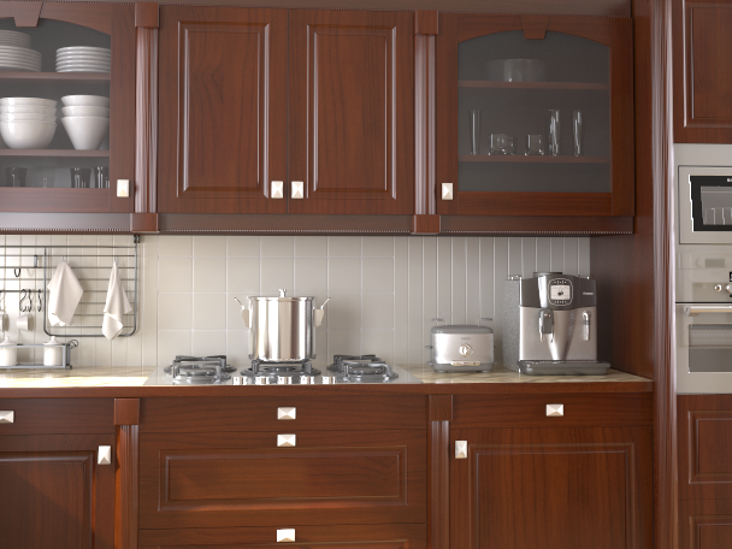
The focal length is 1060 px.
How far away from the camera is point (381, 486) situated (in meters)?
3.14

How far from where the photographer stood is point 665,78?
3.16 metres

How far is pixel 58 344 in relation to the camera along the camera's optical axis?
3.47m

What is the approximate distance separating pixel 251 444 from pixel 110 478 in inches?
16.1

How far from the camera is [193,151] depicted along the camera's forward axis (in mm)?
3186

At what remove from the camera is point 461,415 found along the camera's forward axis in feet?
10.4

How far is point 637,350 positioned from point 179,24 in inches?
68.5

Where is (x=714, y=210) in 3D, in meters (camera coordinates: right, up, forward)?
(1.07, 0.20, 3.27)

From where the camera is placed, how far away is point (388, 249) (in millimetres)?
3725

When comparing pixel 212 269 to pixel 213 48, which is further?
pixel 212 269

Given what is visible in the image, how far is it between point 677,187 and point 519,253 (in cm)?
69

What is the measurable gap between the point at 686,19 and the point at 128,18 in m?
1.71

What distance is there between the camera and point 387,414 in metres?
3.14

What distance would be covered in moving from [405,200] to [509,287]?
520 millimetres

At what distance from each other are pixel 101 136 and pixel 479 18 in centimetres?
122

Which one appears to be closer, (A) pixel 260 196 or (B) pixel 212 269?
(A) pixel 260 196

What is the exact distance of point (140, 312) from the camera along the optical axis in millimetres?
3624

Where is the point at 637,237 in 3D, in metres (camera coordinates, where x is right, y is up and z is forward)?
(0.85, 0.12, 3.35)

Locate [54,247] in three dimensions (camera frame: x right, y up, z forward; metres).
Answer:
(-1.05, 0.09, 3.56)

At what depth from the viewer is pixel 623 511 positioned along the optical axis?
323 cm

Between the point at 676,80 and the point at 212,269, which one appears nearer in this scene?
the point at 676,80
